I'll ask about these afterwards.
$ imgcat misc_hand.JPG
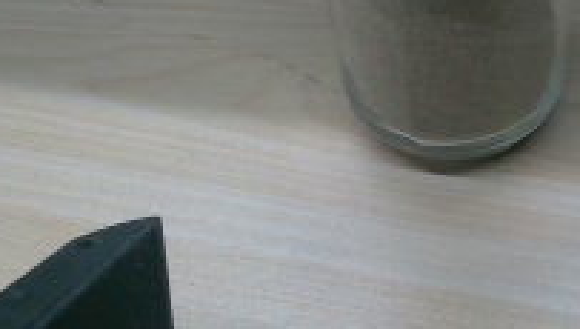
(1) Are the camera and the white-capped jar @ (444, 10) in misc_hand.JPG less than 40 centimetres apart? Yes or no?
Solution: Yes
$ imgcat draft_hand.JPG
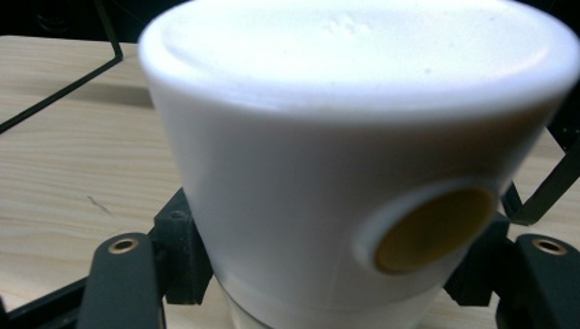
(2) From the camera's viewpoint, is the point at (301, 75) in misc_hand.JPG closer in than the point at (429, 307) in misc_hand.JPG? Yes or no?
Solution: No
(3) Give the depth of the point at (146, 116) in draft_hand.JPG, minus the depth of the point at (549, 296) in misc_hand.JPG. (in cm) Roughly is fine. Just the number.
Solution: 13
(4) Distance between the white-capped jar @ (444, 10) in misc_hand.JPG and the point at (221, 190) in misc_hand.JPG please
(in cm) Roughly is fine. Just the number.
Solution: 9
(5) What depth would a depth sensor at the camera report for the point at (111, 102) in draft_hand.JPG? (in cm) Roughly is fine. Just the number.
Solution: 30
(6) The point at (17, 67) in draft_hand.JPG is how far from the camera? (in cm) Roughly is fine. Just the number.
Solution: 36
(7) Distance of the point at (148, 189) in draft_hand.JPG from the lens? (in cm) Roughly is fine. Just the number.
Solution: 20
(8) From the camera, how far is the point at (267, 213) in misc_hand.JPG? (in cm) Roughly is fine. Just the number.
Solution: 19
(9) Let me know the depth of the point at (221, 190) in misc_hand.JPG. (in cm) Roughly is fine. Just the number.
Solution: 20
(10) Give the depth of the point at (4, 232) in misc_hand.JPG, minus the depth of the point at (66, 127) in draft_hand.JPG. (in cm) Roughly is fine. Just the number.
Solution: -5
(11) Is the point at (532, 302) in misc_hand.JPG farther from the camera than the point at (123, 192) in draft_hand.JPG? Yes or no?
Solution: No
